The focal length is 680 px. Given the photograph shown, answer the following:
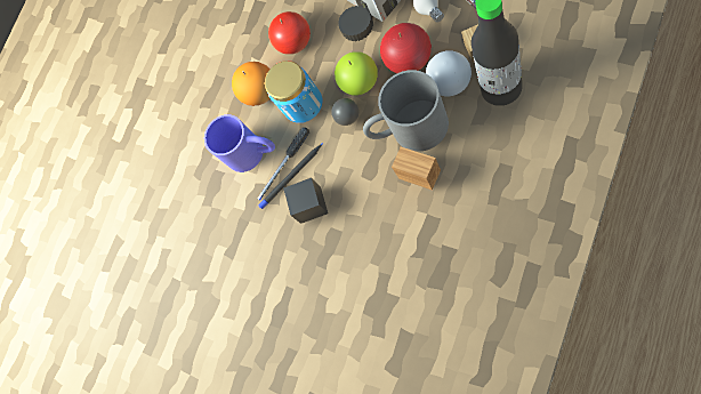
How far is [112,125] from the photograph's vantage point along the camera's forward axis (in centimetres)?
120.8

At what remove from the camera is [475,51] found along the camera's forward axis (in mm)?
899

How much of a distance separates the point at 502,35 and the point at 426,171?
21.0 centimetres

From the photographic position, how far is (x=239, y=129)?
1.100 meters

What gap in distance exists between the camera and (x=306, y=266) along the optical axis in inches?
40.31

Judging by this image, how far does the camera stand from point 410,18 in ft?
3.624

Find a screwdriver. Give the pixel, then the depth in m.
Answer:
(289, 154), 1.075 m

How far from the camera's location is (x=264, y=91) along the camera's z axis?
1086mm

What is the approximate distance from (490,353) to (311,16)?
626 mm

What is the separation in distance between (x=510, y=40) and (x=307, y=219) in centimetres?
39.2

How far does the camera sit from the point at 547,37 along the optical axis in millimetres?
1031

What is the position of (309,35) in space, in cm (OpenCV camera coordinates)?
(-6.8, -26.7, 112.3)

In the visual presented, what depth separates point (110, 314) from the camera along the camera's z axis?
1091mm

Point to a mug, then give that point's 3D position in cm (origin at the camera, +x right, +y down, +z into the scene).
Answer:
(411, 106), at (9.3, -13.9, 105.3)

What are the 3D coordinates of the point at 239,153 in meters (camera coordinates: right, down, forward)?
(-0.173, -0.067, 1.043)
